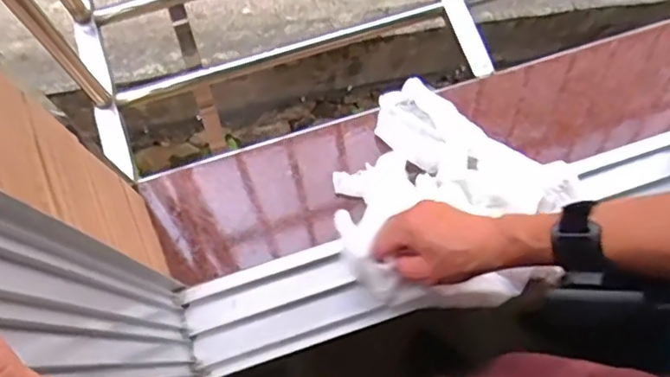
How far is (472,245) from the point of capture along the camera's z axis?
0.491 metres

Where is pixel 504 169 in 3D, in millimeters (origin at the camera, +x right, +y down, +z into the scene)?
(178, -20, 641)

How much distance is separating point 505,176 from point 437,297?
146mm

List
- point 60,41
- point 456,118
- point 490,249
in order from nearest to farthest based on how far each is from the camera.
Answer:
point 490,249, point 60,41, point 456,118

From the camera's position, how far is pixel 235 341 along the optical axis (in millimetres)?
618

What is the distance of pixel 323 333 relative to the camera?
618 mm

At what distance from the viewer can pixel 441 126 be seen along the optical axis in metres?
0.693

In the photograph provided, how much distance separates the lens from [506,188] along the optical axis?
62.3 centimetres

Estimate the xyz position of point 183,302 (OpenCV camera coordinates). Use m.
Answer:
(-0.154, 0.115, 0.617)

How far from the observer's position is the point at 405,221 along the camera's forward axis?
1.755ft

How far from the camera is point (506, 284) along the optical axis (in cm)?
59.7

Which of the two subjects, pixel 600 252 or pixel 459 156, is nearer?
pixel 600 252

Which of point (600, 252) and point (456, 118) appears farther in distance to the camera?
point (456, 118)

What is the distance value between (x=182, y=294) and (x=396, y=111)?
0.319 m

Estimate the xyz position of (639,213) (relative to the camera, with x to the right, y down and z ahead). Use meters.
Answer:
(0.216, 0.018, 0.433)

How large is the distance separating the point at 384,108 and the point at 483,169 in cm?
14.7

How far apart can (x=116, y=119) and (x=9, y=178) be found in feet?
1.390

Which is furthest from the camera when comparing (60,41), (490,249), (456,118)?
(456,118)

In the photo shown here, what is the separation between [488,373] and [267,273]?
0.252 metres

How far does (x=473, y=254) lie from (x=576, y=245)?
8.0 centimetres

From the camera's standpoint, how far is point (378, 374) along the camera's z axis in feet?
3.741

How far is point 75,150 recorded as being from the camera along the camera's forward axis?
48.3 cm

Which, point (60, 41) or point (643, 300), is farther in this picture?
point (60, 41)
